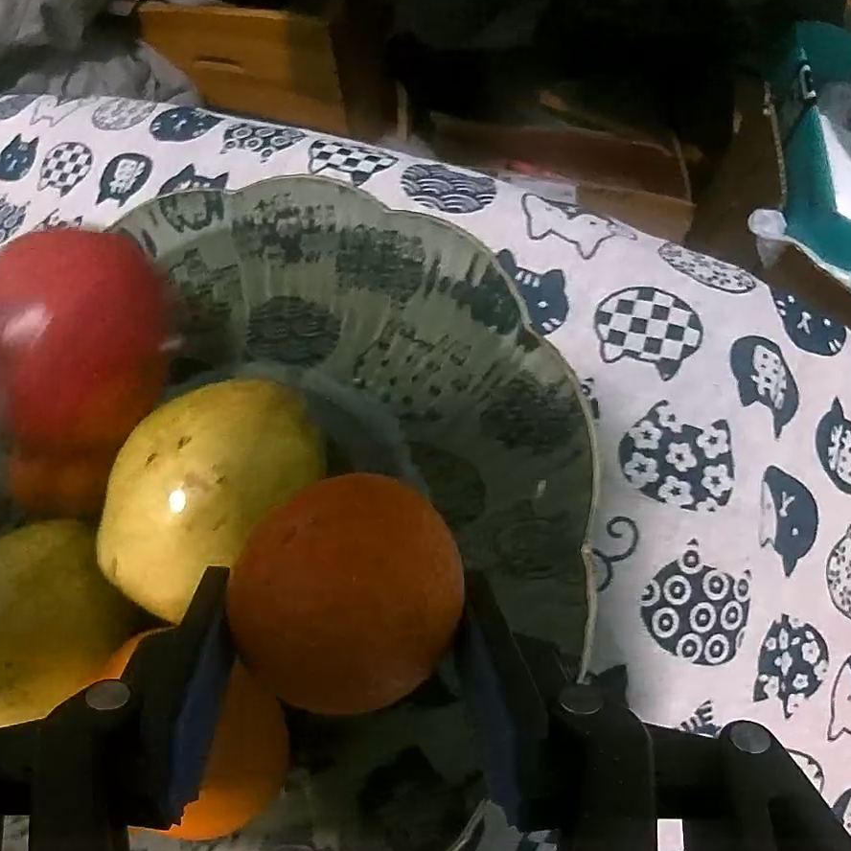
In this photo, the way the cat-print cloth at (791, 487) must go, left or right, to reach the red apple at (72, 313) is left.
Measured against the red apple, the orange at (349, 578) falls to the right in the image.
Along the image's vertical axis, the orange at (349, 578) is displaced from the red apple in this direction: down.
